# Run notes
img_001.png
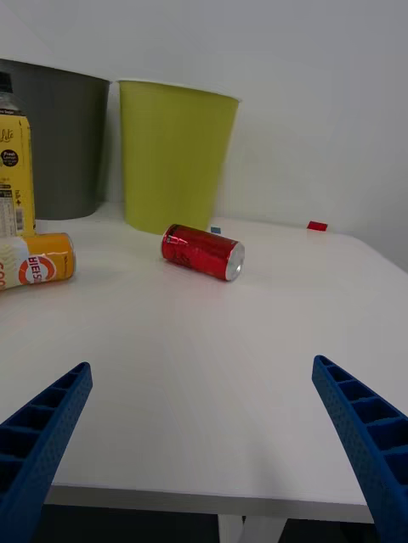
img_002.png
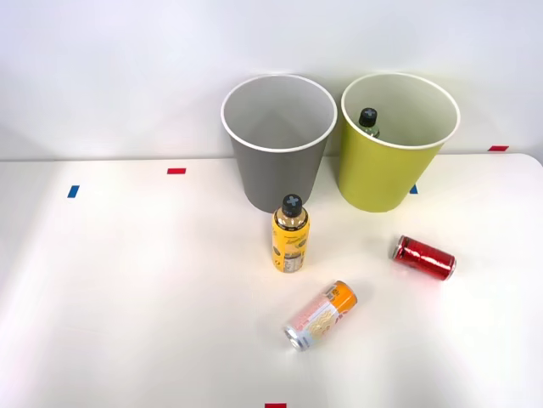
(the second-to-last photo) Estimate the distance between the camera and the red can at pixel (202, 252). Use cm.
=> 43.1cm
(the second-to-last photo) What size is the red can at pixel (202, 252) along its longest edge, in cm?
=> 11.3cm
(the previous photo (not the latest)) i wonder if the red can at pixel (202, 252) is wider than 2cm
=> yes
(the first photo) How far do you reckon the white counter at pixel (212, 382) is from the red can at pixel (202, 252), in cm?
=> 20.0cm
